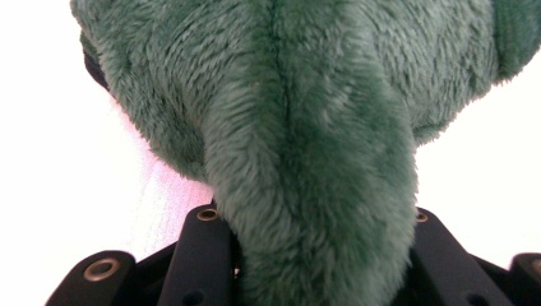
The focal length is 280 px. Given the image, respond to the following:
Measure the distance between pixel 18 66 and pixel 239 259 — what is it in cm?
14.9

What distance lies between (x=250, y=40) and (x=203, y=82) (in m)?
0.02

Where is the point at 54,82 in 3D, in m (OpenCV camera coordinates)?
(-0.104, -0.034, 0.132)

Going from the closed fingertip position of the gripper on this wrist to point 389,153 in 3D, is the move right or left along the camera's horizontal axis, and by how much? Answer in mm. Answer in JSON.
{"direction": "right", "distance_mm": 19}

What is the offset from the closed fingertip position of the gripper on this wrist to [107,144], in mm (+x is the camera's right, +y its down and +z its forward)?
(-84, -11, 12)

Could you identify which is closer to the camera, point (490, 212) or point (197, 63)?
point (197, 63)

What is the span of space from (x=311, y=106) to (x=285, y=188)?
0.066 ft

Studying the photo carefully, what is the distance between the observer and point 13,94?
131mm

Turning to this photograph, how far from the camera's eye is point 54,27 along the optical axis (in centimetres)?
13.8

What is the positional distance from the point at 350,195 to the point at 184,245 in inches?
1.59

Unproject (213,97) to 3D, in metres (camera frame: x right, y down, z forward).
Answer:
(-0.014, -0.014, 0.070)

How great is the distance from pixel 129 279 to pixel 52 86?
118mm

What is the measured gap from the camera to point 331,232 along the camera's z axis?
0.06 m

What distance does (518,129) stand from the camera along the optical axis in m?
0.12

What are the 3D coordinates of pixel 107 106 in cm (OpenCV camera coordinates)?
(-7.6, -2.2, 12.9)

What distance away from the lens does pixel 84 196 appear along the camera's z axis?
122 millimetres

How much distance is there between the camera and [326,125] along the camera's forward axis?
65 mm

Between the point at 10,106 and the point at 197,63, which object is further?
the point at 10,106

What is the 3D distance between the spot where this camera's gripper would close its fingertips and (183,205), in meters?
0.05

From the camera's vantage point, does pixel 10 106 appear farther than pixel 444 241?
Yes

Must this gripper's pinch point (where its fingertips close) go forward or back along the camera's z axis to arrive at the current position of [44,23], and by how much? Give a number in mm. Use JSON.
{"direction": "forward", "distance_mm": 25}

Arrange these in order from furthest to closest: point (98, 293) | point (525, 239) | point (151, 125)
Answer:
1. point (525, 239)
2. point (151, 125)
3. point (98, 293)

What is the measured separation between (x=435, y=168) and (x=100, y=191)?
5.85 inches

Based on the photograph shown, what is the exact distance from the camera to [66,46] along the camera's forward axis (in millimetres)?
136

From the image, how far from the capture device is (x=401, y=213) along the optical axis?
6.5cm

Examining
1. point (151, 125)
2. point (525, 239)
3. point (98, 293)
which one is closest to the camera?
point (98, 293)

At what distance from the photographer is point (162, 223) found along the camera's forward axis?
11.9 cm
